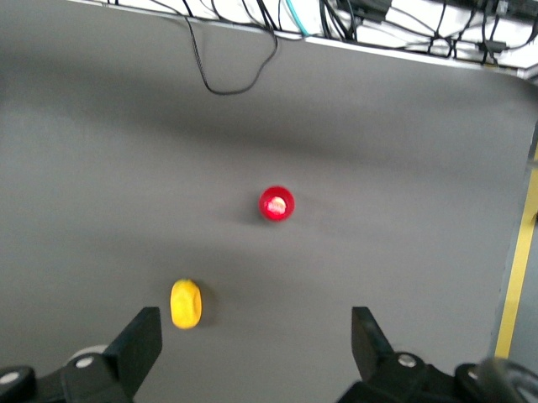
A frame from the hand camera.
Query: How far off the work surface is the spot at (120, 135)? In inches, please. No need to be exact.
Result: 0
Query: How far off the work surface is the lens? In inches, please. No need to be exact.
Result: 22
